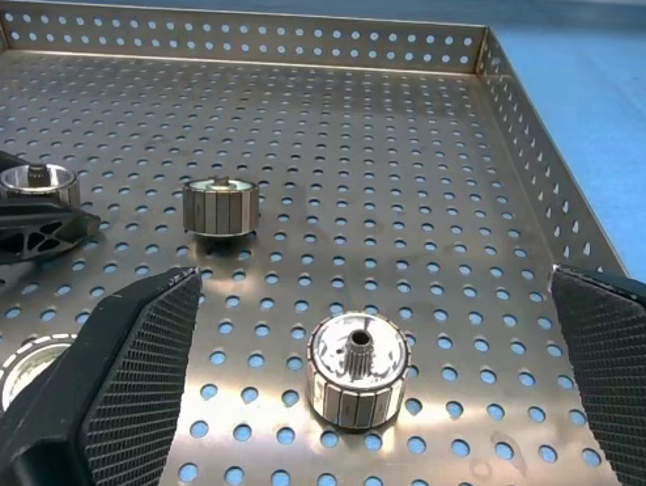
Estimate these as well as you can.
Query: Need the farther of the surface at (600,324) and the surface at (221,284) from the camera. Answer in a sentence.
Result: I'd go with the surface at (221,284).
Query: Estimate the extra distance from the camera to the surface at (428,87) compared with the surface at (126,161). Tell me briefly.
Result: 4.3 inches behind.
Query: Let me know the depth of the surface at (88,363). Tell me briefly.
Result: About 2.6 inches from the camera.
